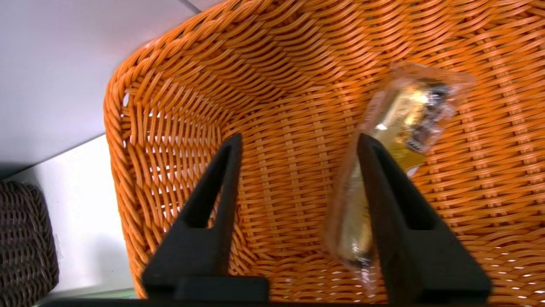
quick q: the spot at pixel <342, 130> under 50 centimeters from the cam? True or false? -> True.
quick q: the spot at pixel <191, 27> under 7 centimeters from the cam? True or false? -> False.
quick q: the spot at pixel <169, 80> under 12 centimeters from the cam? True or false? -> False.
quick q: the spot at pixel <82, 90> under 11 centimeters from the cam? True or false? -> False.
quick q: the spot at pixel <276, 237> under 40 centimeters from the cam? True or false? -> True.
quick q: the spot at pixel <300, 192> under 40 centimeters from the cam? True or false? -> True.
